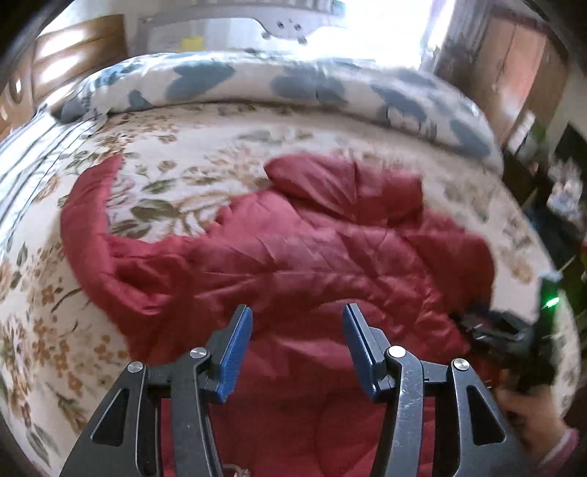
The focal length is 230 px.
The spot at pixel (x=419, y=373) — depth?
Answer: 6.4 cm
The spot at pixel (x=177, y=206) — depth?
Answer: 37.4 cm
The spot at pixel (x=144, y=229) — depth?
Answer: 32.9 cm
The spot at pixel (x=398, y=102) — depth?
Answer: 67.8 cm
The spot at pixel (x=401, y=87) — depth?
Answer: 73.5 cm
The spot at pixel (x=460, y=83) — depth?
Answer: 129.5 cm
